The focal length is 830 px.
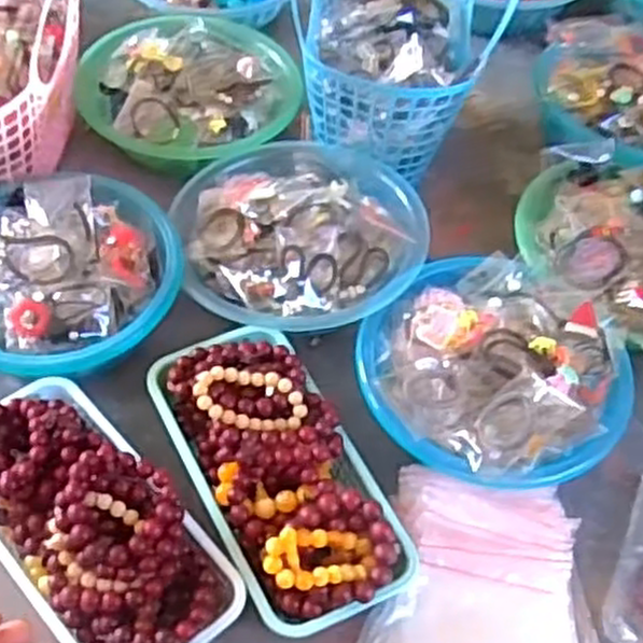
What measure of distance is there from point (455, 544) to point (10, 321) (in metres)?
0.408

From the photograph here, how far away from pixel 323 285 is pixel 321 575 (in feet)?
0.905

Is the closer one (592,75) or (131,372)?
(131,372)

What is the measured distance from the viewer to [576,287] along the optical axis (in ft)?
2.505

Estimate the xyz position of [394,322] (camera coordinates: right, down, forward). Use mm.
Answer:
(61, 3, 723)

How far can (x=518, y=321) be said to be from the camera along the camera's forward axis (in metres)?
0.730

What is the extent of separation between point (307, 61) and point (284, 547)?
480 mm

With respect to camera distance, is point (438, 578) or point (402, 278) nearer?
point (438, 578)

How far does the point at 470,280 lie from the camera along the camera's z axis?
76.4 centimetres

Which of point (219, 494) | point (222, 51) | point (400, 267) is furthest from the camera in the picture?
point (222, 51)

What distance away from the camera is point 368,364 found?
2.302ft

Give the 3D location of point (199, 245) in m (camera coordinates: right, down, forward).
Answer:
(-0.114, -0.070, 0.781)

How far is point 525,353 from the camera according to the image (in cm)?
70.5

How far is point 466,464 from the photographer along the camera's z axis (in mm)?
644

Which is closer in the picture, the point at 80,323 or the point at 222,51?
the point at 80,323

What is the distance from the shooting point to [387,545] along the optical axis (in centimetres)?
60.8

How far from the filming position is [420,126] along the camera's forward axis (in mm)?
832

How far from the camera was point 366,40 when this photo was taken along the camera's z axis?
2.840ft

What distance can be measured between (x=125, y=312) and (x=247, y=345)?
118 mm

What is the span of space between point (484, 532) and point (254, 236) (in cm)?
33.4

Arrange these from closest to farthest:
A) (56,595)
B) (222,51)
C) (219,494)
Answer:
(56,595) → (219,494) → (222,51)

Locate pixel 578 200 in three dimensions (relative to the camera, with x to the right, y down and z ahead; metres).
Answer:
(0.243, -0.112, 0.831)

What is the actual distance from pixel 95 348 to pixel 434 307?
29.1 centimetres
